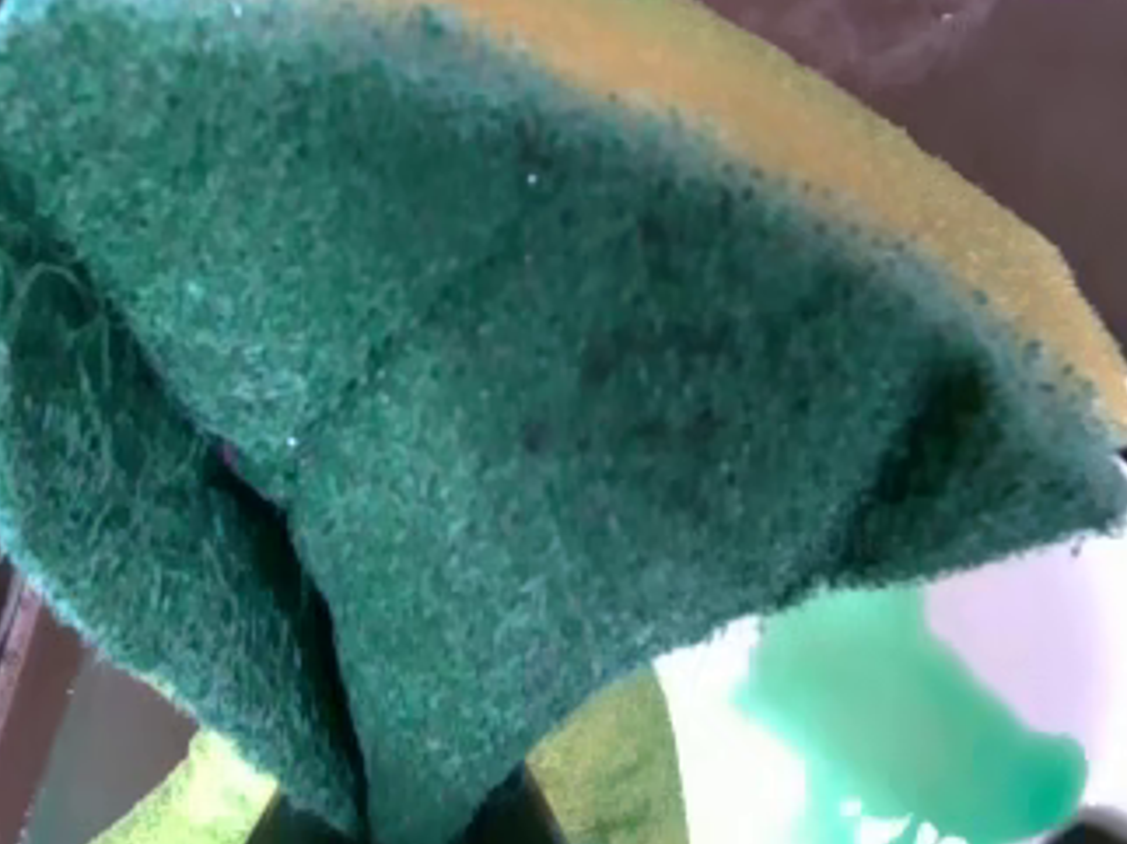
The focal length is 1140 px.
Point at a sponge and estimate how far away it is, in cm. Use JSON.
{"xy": [502, 348], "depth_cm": 6.3}
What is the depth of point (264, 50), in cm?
5.6
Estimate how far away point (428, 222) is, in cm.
6.0
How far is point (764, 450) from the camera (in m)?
0.064
